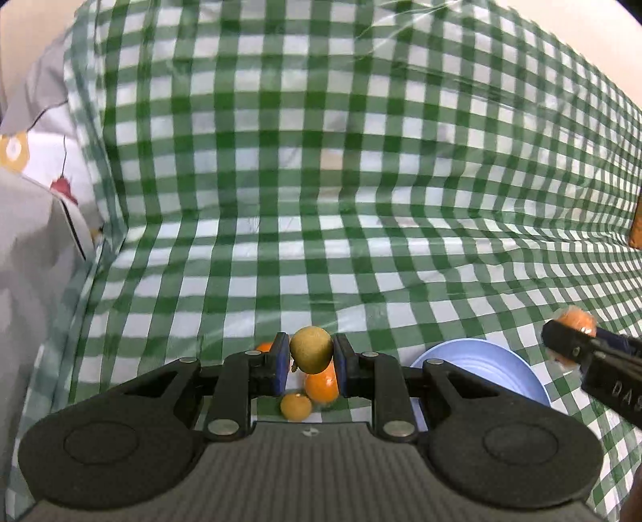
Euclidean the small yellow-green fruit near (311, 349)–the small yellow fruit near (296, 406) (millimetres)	138
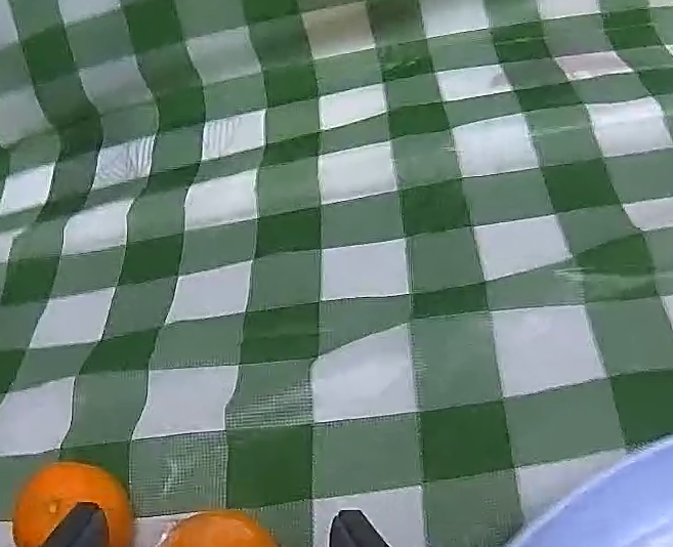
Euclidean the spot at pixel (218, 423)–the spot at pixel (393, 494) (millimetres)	66
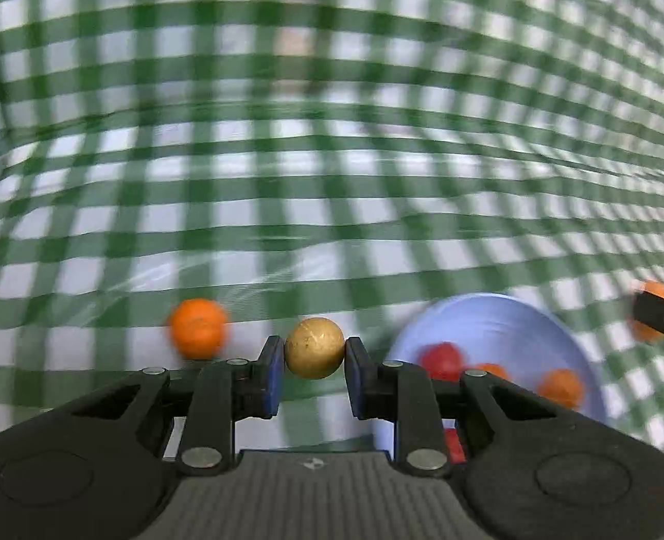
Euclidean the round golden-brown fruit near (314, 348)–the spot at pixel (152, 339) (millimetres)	148
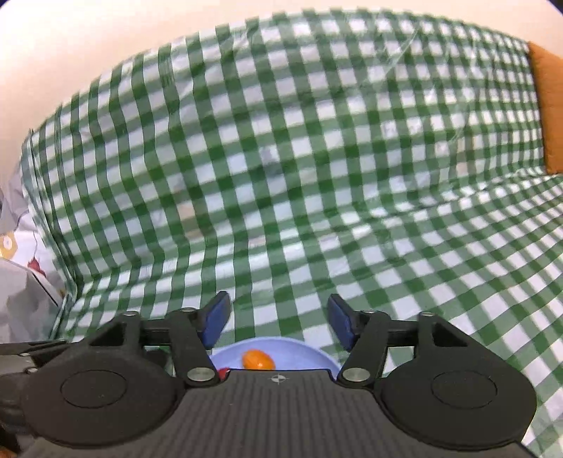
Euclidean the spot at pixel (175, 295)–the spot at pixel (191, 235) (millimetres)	136
